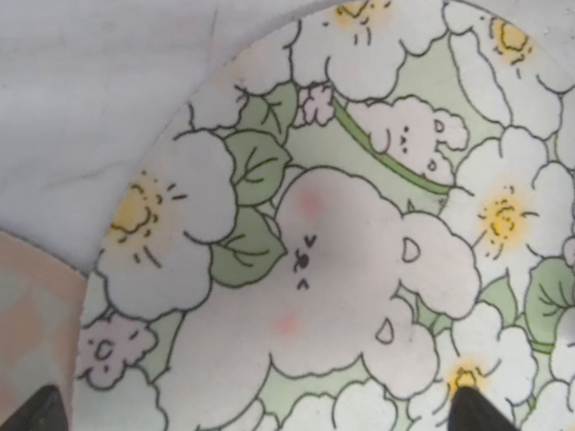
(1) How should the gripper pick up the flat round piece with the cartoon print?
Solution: Gently, by its thin edge.
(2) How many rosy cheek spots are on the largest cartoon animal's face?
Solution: There are two rosy cheek spots on its face.
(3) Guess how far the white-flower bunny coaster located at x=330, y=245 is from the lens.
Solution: 12.2 cm
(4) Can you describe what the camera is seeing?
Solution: A flat piece with a curved edge lies on a pale, whitish surface, printed with cartoon bunnies, white flowers and green leaves. Part of another flat piece in peach tones shows at the left edge. Two dark, blurry gripper tips are visible at the bottom corners.
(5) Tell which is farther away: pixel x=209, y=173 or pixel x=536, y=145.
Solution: pixel x=536, y=145
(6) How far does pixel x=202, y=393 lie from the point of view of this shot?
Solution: 11.6 cm
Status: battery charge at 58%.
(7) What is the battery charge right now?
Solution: The battery charge is 58%.
